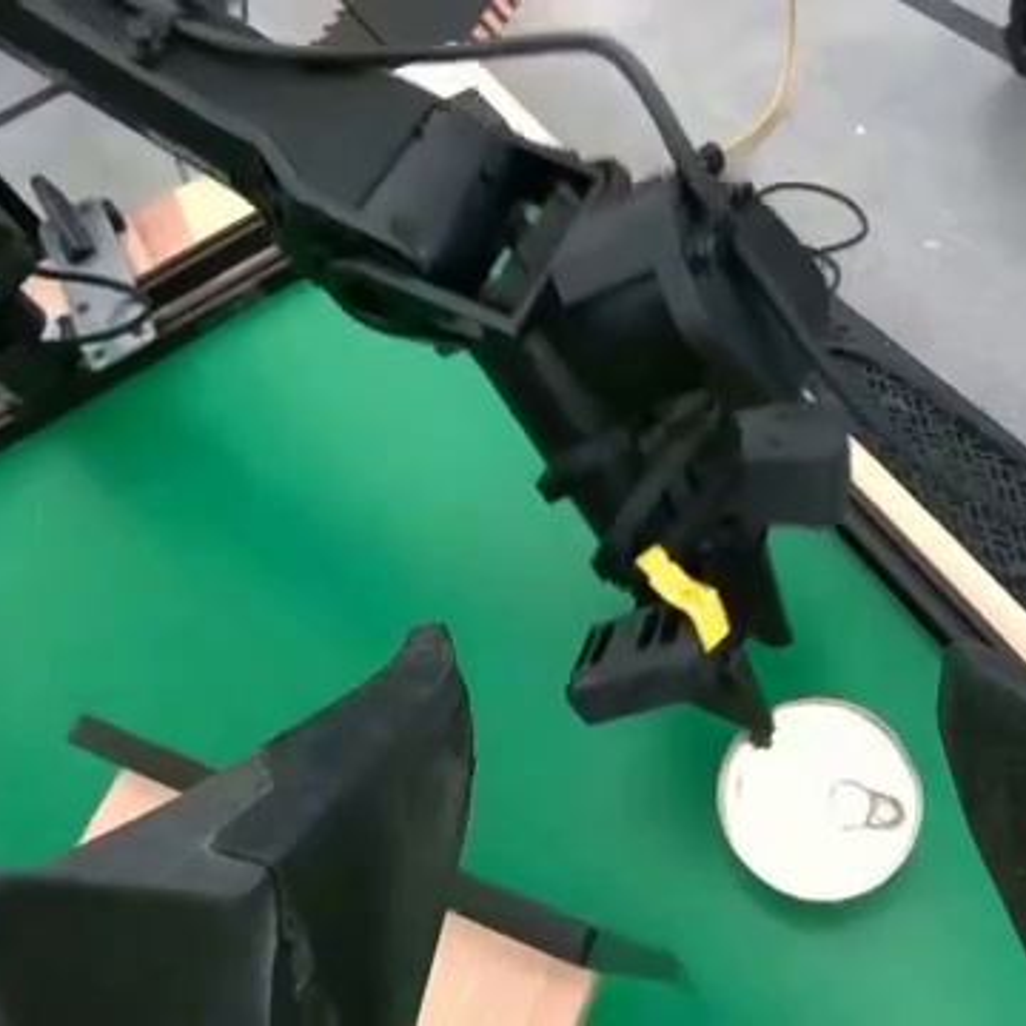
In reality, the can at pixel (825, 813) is 9 cm wide.
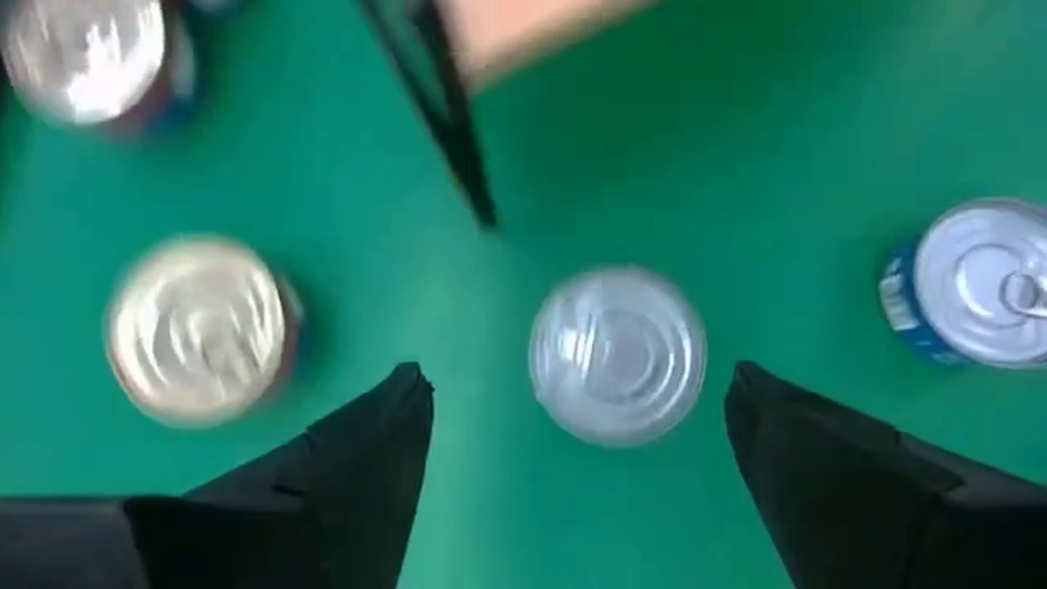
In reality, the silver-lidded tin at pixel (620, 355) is 9 cm wide.
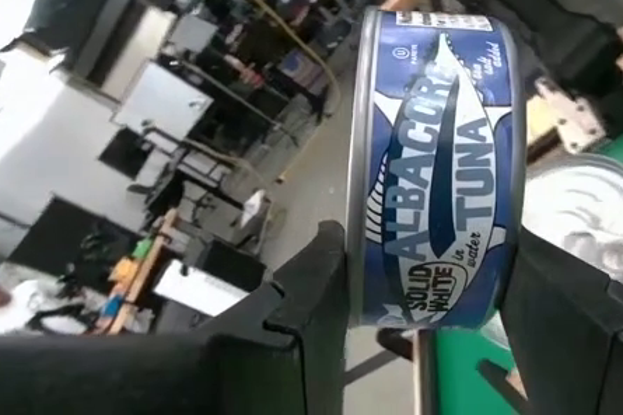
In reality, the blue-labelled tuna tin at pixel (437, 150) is 3 cm wide.
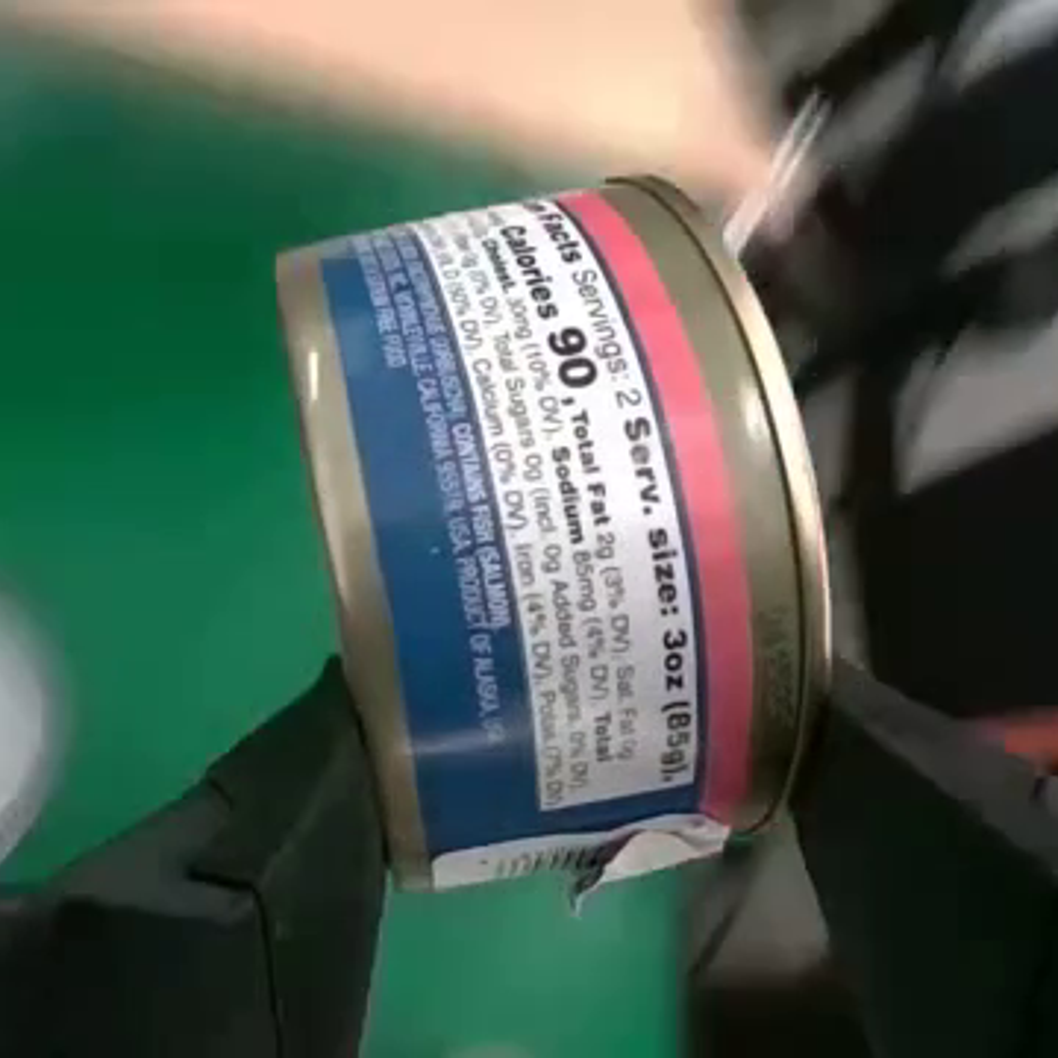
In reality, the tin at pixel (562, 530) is 4 cm wide.
